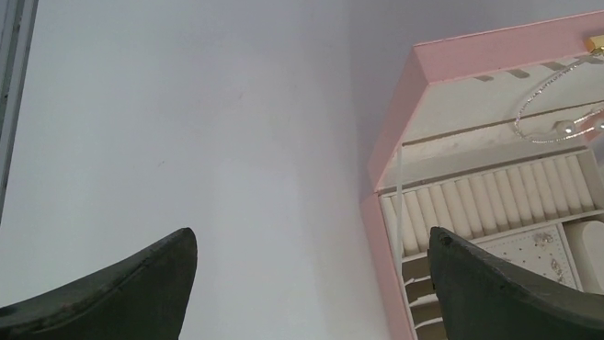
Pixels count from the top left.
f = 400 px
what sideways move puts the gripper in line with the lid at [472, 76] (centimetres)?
8.9 cm right, roughly.
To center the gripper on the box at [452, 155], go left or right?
Right.
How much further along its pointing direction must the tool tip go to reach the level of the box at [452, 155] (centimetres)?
17.2 cm ahead.
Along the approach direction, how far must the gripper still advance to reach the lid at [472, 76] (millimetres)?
106 mm.
